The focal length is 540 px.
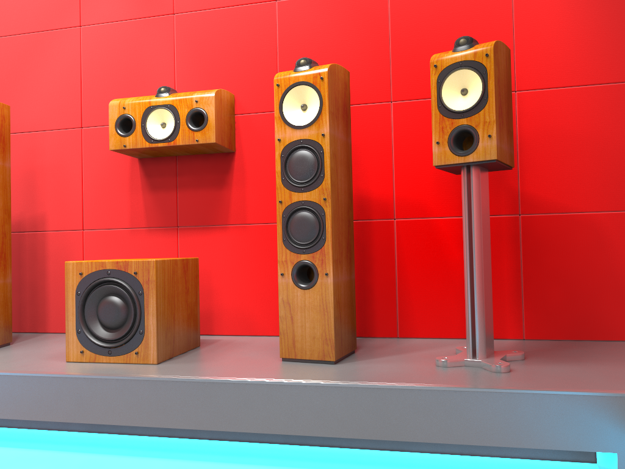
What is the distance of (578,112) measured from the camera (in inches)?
84.1

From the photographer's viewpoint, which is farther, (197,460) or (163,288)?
(163,288)

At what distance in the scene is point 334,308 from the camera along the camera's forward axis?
1797 millimetres

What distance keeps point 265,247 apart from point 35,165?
127 cm

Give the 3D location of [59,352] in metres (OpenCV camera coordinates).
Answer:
(-0.99, 0.46, 2.13)

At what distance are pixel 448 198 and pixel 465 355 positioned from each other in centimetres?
72

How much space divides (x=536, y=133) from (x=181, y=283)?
152cm

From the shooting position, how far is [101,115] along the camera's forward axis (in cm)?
262

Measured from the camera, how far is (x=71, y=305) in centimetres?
193

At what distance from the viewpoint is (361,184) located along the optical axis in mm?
2324

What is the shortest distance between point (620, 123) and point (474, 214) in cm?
86

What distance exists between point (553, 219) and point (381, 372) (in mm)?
1009

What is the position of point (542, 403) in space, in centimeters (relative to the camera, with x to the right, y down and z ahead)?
(60, 44, 141)

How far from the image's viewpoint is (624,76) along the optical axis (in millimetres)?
2102

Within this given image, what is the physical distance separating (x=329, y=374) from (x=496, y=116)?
3.08 ft

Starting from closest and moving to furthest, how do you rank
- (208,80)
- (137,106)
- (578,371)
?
(578,371), (137,106), (208,80)

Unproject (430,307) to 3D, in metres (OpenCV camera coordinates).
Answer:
(0.49, 0.30, 2.25)

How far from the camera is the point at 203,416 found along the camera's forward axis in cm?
162

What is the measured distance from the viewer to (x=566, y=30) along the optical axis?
7.06 feet

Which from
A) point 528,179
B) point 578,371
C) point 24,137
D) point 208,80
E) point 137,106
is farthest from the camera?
point 24,137

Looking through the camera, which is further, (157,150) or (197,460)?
(157,150)

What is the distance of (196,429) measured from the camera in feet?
5.34

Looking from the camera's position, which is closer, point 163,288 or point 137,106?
point 163,288
